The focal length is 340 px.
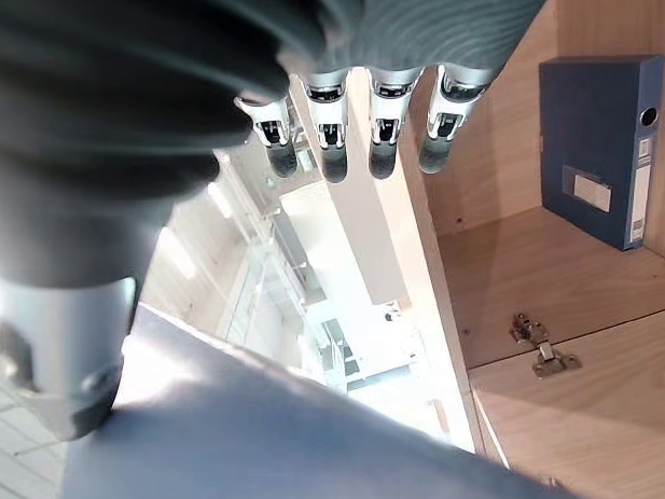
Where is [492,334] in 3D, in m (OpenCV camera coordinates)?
(0.217, 0.117, 0.470)

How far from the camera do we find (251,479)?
0.086 m

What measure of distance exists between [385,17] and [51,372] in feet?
0.341

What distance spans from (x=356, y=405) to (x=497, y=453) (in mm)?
402

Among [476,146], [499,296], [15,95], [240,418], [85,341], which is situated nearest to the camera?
[15,95]

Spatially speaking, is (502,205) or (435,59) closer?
(435,59)

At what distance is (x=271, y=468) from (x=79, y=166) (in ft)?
0.274

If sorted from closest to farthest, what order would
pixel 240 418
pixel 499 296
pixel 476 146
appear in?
pixel 240 418
pixel 499 296
pixel 476 146

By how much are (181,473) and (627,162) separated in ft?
2.050

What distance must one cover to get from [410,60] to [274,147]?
78mm

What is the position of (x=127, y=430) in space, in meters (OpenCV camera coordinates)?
(-0.061, 0.054, 0.096)

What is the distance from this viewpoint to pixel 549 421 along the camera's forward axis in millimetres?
392

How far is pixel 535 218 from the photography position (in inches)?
22.38

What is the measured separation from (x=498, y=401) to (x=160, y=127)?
0.476 m

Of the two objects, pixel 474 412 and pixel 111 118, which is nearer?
pixel 111 118

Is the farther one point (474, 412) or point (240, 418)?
point (474, 412)

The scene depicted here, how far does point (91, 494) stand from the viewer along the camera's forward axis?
0.304ft

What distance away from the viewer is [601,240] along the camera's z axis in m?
0.561

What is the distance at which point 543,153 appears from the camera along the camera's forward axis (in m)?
0.643

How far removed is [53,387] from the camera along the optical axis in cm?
7.4

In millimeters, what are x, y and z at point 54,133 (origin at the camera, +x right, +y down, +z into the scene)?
(-41, -17, 49)

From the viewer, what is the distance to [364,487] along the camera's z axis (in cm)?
7.2

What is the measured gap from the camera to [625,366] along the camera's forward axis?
1.336 ft
